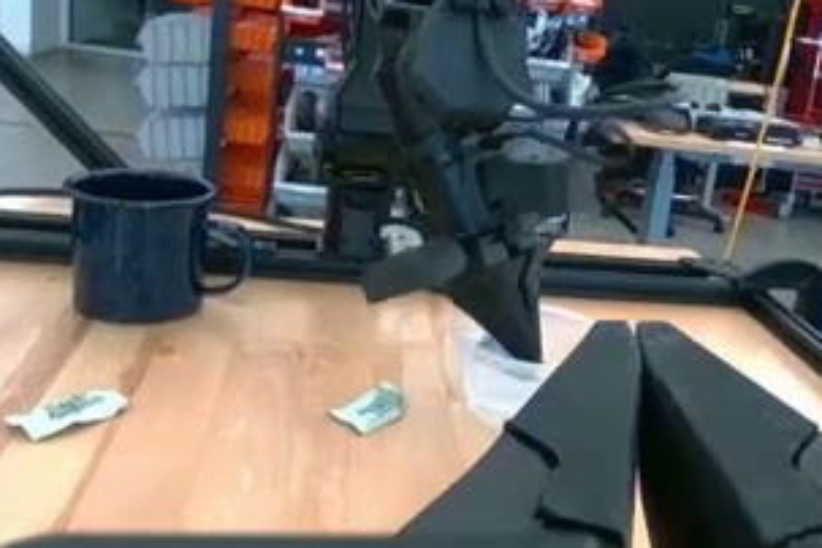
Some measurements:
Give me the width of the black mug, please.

13.3 centimetres.

